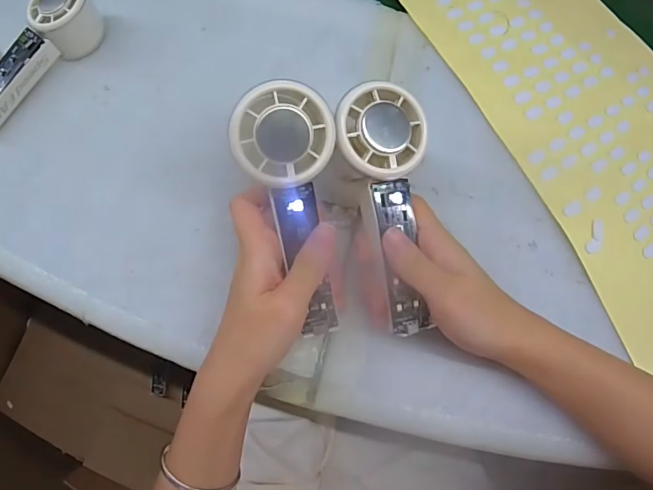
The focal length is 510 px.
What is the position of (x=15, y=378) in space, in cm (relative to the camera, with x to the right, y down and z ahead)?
(-62.7, 29.5, 88.7)

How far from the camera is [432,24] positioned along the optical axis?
41.2 centimetres

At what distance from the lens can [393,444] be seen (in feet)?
1.721

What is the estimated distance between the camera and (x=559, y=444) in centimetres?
32.1

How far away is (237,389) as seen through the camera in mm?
290

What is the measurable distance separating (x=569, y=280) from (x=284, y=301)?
221 millimetres

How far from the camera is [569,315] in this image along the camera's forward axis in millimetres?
349

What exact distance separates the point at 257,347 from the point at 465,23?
0.329 meters

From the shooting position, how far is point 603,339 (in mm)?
345

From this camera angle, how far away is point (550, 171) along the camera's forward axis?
37.4 cm

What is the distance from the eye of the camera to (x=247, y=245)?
287 mm

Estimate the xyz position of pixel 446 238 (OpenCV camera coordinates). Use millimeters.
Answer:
(72, -3, 302)

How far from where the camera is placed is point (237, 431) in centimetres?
30.5

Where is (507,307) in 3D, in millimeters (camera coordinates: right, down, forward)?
(106, 38, 285)

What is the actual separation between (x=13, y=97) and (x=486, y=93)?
39.6 centimetres
